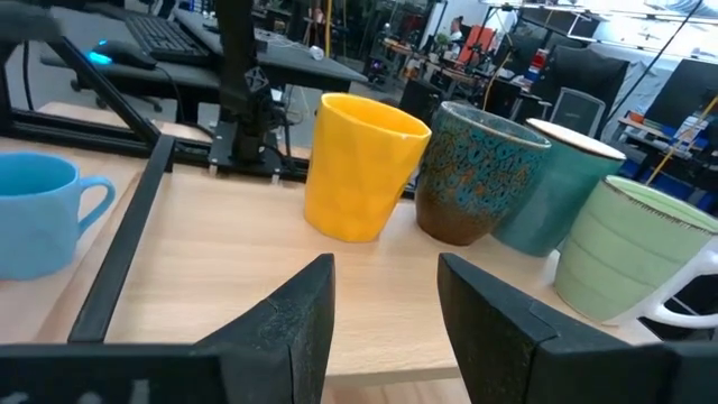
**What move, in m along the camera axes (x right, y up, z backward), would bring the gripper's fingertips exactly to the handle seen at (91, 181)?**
-0.286, 0.041, -0.263

